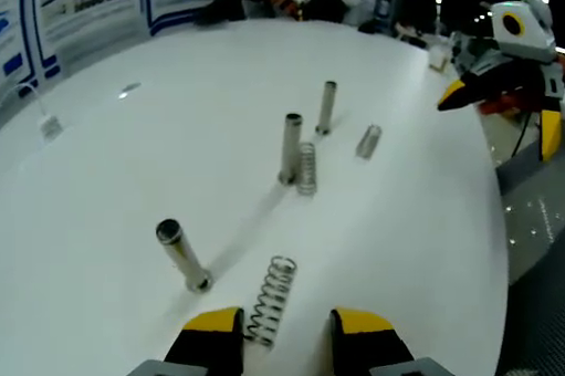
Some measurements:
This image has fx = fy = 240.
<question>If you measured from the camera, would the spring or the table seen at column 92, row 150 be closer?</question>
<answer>That's the spring.</answer>
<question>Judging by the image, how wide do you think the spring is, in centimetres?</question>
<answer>1.7cm</answer>
